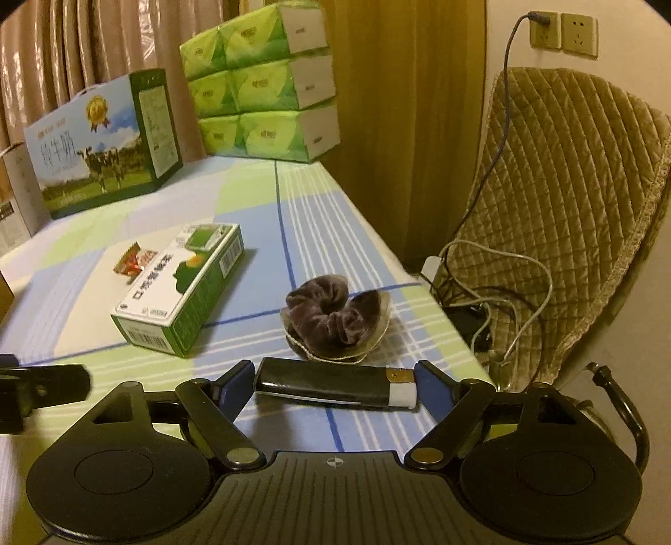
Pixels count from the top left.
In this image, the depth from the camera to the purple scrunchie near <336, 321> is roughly 16.4 cm.
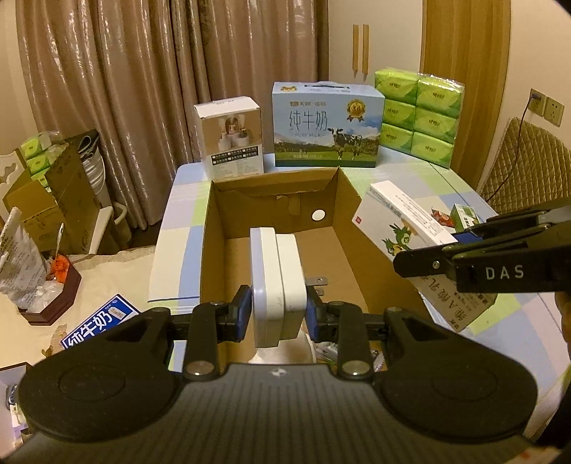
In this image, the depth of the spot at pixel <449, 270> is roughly 13.3 cm.
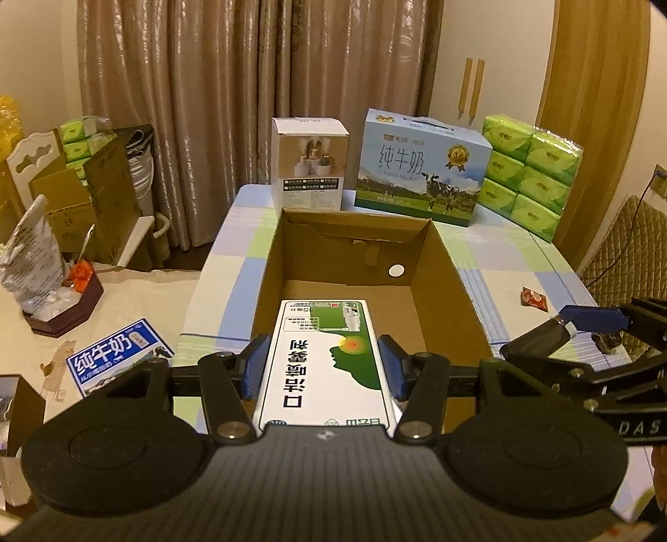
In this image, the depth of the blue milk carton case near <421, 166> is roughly 60.4 cm.
